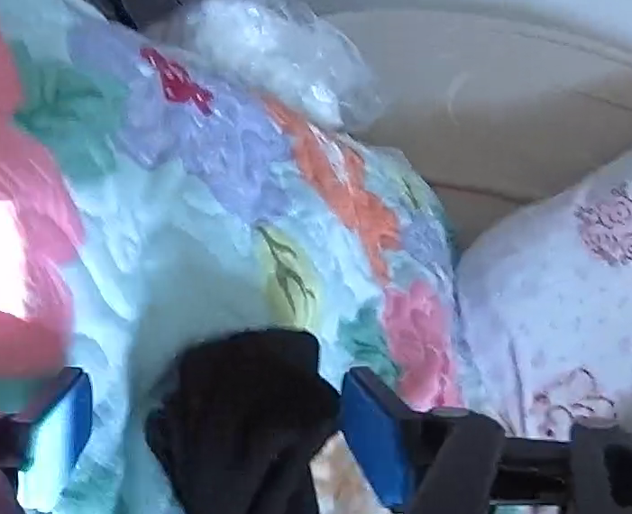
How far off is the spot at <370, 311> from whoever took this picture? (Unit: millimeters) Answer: 354 mm
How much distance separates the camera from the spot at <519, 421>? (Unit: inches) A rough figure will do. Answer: 22 in
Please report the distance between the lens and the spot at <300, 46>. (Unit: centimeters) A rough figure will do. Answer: 57 cm
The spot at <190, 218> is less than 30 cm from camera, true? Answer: yes
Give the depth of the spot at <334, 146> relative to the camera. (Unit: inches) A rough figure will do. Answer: 18 in
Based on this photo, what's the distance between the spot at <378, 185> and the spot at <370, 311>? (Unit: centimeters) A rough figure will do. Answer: 17 cm
